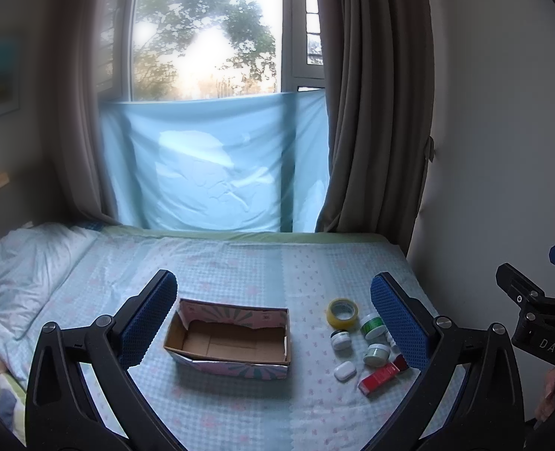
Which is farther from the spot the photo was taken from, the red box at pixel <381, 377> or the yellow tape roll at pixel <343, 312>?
The yellow tape roll

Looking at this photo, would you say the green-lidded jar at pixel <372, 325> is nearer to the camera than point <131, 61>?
Yes

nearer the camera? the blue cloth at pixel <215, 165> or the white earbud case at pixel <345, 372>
The white earbud case

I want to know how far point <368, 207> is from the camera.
105.2 centimeters

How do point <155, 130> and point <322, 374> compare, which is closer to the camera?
Point <322, 374>

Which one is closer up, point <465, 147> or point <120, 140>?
Point <465, 147>

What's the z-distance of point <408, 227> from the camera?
102.1 centimeters

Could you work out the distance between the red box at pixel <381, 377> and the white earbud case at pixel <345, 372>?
10.0 centimeters

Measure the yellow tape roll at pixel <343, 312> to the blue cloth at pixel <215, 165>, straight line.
94.2 centimeters

